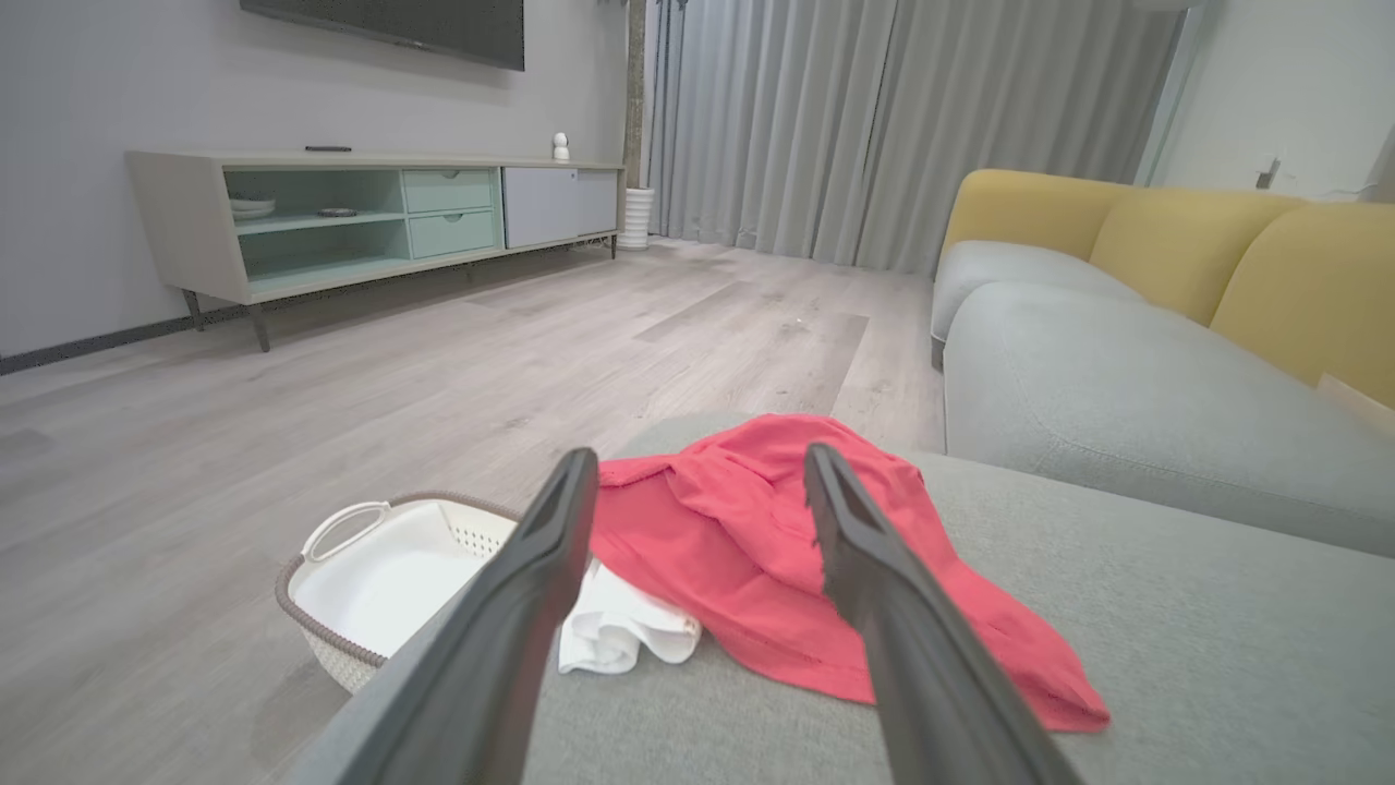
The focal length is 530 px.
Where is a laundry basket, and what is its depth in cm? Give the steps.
Position in the image: (361, 592)
Opposite edges: (307, 639), (454, 494)
Size in the image = sqrt((454 - 307)^2 + (639 - 494)^2) = 206 px
Actual size ≈ 24.2 cm
Distance from the camera = focal length * actual size / size in the image = 530 * 24.2 / 206 = 62.3 cm
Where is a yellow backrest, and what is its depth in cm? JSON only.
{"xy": [1179, 232], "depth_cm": 156.1}
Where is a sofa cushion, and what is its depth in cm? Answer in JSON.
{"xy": [1106, 399], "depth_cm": 68.0}
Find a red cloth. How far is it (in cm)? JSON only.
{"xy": [704, 521], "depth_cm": 28.8}
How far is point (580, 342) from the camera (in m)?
1.752
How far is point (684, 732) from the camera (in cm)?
22.9
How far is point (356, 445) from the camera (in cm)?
109.4
